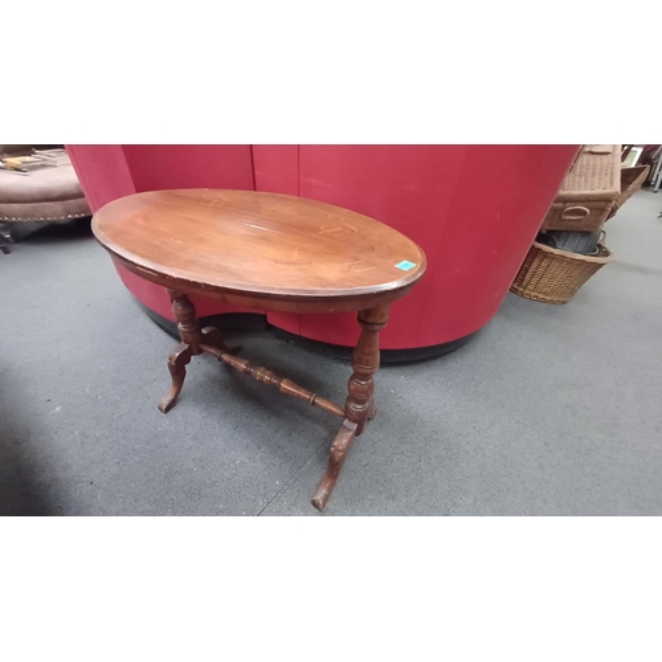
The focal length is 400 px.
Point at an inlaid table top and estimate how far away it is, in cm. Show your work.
Position in the image: (257, 245)
Endpoints: (93, 224), (424, 264)
Span in pixels = sqrt((424 - 93)^2 + (264 - 224)^2) = 333 px
True span: about 71.5 cm
Depth = focal length * true span / span in pixels = 400 * 71.5 / 333 = 85.9 cm
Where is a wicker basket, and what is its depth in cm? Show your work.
Position in the image: (556, 273)
Endpoints: (510, 286), (613, 256)
Span in pixels = sqrt((613 - 510)^2 + (286 - 256)^2) = 107 px
True span: about 49.1 cm
Depth = focal length * true span / span in pixels = 400 * 49.1 / 107 = 183.6 cm
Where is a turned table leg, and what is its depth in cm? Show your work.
Position in the image: (355, 399)
Endpoints: (321, 507), (381, 306)
Span in pixels = sqrt((381 - 321)^2 + (507 - 306)^2) = 210 px
True span: about 53.1 cm
Depth = focal length * true span / span in pixels = 400 * 53.1 / 210 = 101.1 cm
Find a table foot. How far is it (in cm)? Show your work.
Position in the image: (334, 464)
Endpoints: (318, 509), (350, 421)
Span in pixels = sqrt((350 - 318)^2 + (509 - 421)^2) = 94 px
True span: about 24.3 cm
Depth = focal length * true span / span in pixels = 400 * 24.3 / 94 = 103.4 cm
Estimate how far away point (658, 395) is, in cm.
143.6
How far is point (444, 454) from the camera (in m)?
1.201
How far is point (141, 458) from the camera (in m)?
1.154
